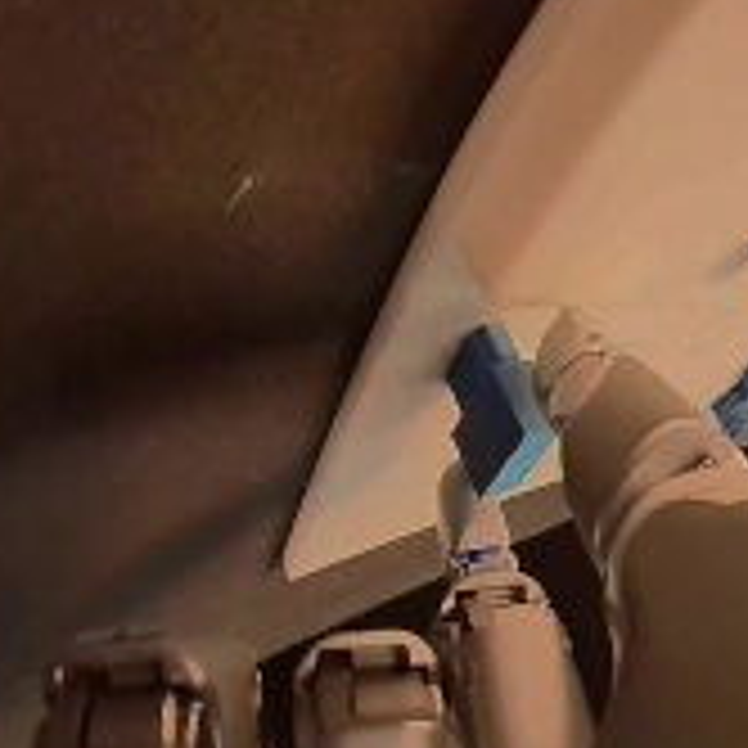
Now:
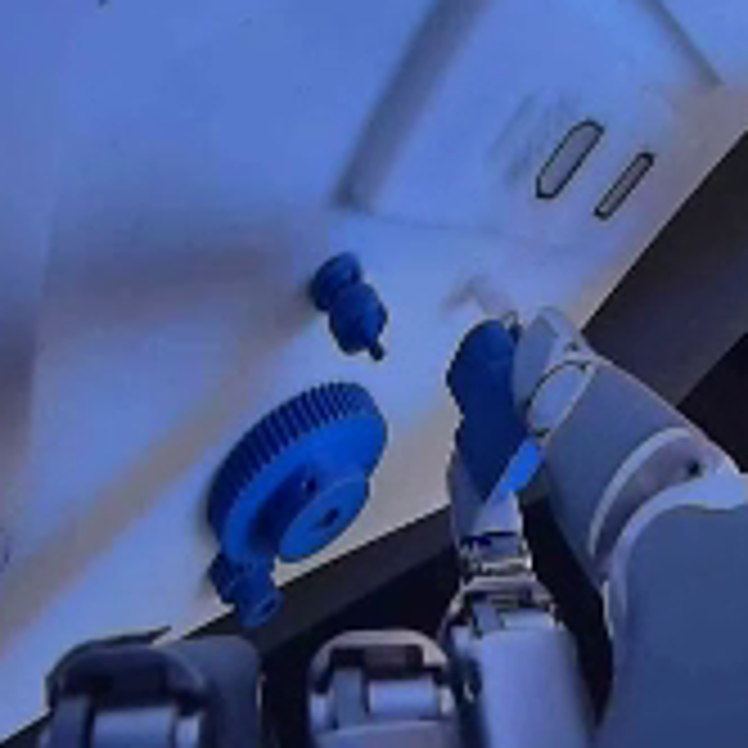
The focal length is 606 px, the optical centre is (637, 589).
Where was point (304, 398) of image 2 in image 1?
out of view
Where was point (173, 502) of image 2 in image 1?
out of view
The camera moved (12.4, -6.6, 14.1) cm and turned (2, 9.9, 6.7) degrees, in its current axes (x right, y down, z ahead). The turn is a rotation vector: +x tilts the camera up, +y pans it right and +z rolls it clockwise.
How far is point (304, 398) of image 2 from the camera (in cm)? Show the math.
Same point in image 1: out of view, so can't triangulate
Depth by eye ≈ 15.3 cm
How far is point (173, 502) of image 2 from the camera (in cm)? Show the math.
Same point in image 1: out of view, so can't triangulate
Depth by eye ≈ 13.7 cm
